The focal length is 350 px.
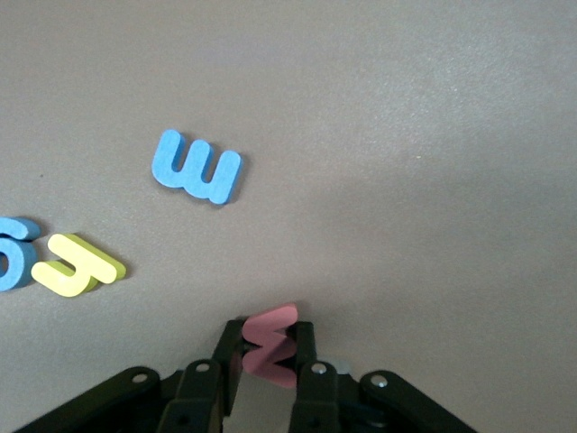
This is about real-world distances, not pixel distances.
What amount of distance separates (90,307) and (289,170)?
0.358ft

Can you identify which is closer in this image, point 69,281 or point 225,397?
point 225,397

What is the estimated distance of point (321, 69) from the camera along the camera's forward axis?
0.512 feet

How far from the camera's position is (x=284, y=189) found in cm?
15.6

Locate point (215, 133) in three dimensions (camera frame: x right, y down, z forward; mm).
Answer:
(-34, -39, 156)

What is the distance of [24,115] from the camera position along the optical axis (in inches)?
6.20

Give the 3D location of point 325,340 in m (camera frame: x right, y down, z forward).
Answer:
(0.015, 0.054, 0.156)

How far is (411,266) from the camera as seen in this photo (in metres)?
0.156

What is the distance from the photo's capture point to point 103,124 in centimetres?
15.7

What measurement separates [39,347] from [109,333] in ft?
0.108

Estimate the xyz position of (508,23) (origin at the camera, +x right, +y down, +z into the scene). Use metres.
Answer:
(0.097, -0.088, 0.155)

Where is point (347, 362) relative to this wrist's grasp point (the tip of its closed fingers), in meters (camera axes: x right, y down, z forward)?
(0.035, 0.001, -0.008)

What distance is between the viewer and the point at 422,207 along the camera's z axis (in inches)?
6.13

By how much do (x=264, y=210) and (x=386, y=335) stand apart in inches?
3.06

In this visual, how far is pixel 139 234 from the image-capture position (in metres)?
0.157

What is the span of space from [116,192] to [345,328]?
0.393 feet

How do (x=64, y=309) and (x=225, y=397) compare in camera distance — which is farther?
(x=64, y=309)

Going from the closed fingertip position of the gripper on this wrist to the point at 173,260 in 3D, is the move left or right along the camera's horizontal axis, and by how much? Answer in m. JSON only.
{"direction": "left", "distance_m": 0.043}

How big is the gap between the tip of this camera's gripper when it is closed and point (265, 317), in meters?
0.027

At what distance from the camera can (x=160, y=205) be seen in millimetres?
157

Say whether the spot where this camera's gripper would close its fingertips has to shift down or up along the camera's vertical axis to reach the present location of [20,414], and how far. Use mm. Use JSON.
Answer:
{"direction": "down", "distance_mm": 26}

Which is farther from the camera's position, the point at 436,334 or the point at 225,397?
the point at 436,334

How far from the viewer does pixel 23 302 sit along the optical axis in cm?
15.8

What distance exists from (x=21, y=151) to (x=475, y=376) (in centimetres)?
22.9

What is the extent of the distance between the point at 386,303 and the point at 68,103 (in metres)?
0.170
